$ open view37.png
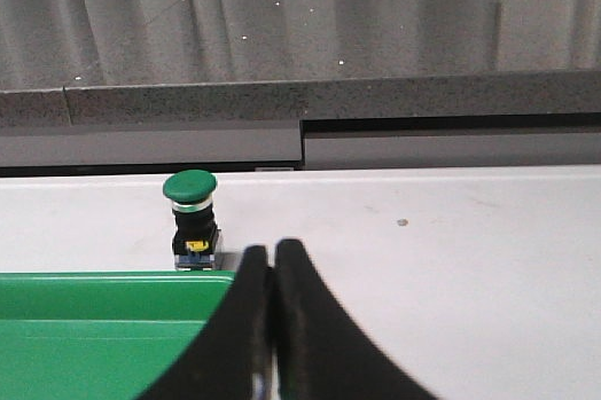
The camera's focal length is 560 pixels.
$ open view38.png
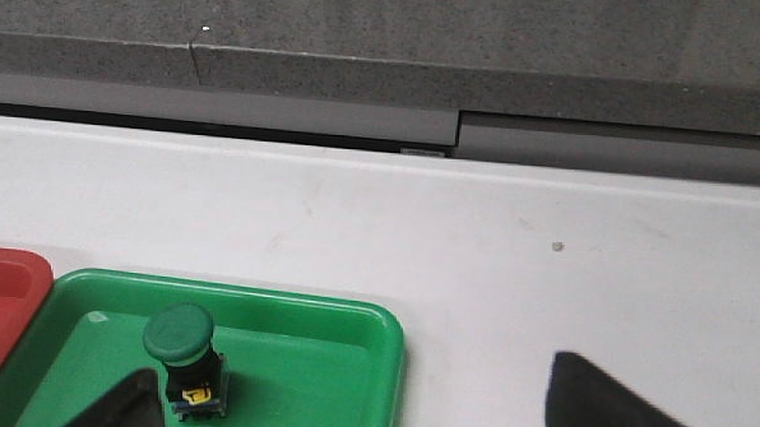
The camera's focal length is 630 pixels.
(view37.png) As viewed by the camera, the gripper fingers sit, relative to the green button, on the right.
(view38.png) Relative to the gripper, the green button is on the left.
